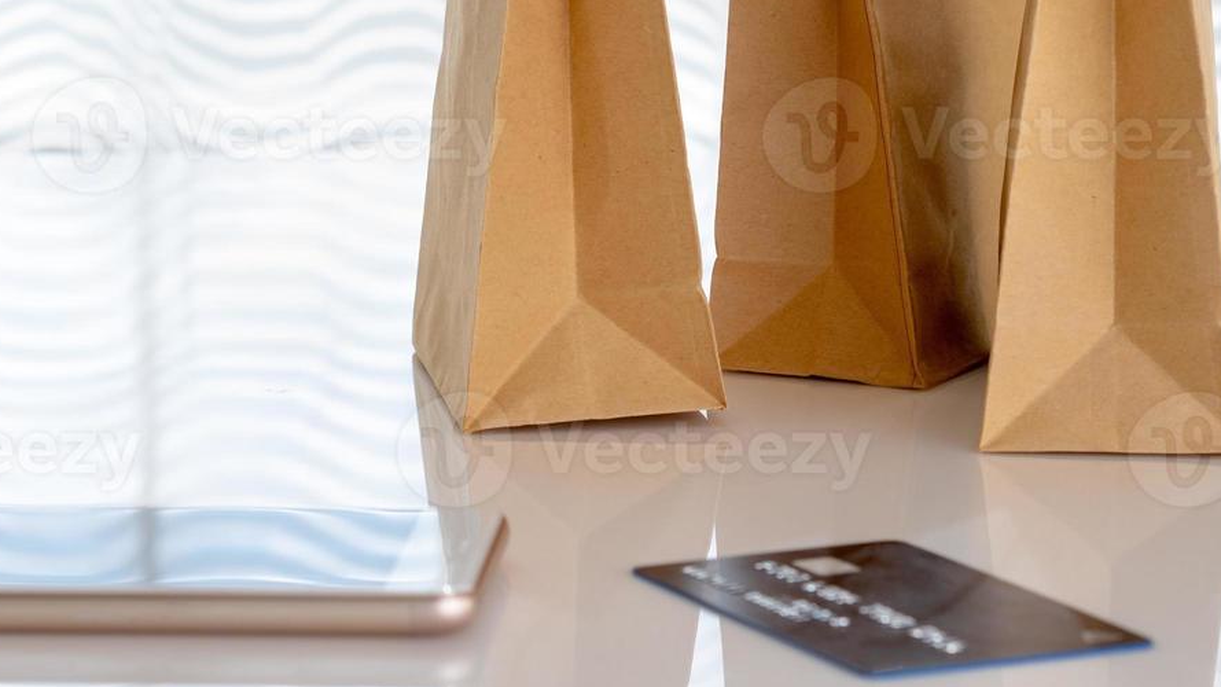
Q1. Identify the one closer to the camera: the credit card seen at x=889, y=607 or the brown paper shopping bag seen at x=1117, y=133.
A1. The closer one is the credit card.

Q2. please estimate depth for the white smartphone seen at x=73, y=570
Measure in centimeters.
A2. Depth: 47.9 cm.

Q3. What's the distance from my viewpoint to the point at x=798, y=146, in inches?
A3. Estimated at 25.1 in.

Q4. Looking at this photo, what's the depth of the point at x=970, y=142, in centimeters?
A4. It's 63.2 cm away.

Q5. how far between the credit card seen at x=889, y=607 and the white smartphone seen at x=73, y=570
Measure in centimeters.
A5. They're about 14.1 cm apart.

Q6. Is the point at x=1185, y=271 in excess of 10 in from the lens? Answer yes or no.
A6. yes

